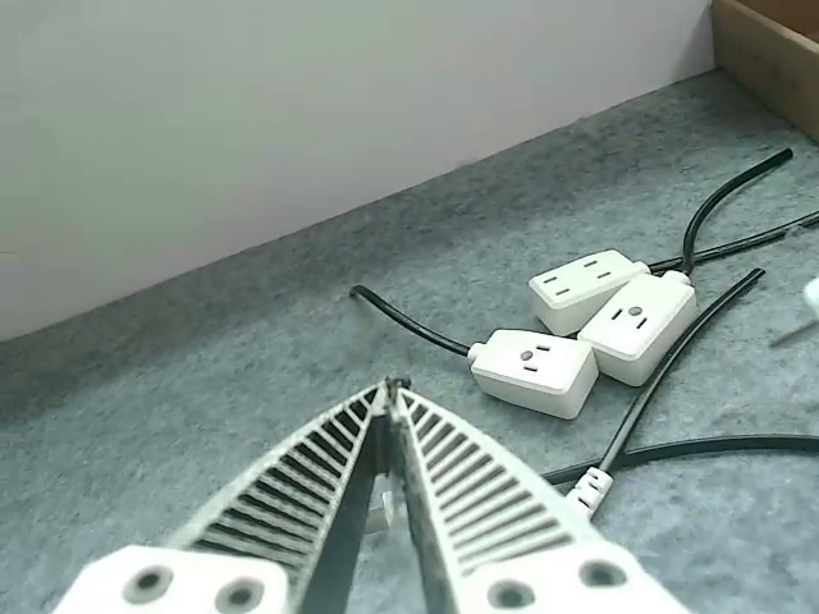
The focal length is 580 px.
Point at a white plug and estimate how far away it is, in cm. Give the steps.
Pixel: (570, 293)
Edges: (535, 312), (647, 267)
Apparent size = √((647 − 535)² + (312 − 267)²) = 121 px
Physical size ≈ 5.5 cm
Distance from the camera = focal length × physical size / apparent size = 580 × 5.5 / 121 = 26.4 cm
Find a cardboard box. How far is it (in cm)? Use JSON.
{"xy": [765, 45], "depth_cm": 34.2}
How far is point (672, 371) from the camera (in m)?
0.241
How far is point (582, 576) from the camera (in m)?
0.071
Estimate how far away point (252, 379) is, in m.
0.344
